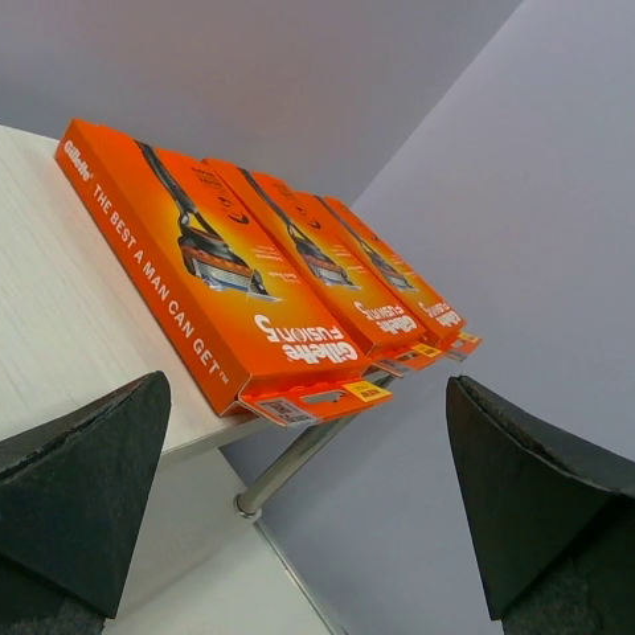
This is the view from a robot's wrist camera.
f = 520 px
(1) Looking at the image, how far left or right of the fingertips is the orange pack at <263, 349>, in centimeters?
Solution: Left: 2.2 cm.
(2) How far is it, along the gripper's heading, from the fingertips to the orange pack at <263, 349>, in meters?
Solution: Roughly 0.049 m.
